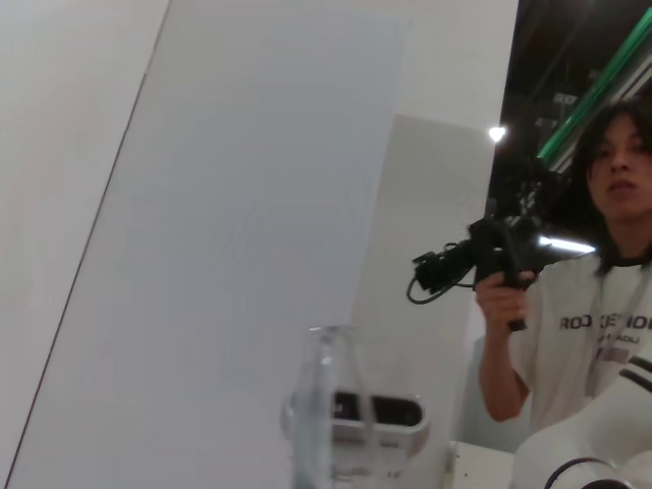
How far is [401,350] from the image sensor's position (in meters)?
1.786

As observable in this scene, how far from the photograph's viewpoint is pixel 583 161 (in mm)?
1176

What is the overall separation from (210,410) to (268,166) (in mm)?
360

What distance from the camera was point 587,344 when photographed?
1126mm

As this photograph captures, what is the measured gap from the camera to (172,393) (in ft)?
2.726

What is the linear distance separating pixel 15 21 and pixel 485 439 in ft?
5.273

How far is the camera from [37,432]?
79.8 centimetres

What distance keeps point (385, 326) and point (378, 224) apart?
306mm

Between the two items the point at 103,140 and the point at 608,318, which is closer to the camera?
the point at 103,140

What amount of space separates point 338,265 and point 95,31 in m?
0.444

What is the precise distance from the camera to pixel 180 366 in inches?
33.13

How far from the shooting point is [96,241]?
0.873 meters

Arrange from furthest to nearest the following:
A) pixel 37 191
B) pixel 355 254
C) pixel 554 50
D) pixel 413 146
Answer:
pixel 554 50, pixel 413 146, pixel 355 254, pixel 37 191

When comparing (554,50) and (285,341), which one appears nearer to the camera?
(285,341)

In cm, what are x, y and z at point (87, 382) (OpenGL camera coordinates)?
(-30.5, -17.8, -82.1)

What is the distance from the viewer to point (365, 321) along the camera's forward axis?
1.791 metres

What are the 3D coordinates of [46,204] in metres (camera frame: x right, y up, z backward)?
(-0.326, 0.051, -0.748)

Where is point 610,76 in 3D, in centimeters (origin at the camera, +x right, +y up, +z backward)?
(166.5, 97.5, -358.2)

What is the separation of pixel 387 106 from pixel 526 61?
13.665 feet

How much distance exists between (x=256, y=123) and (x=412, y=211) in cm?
101.2

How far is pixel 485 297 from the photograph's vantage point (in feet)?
3.125

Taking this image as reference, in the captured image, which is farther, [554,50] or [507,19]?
[554,50]

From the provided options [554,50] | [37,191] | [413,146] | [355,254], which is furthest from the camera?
[554,50]
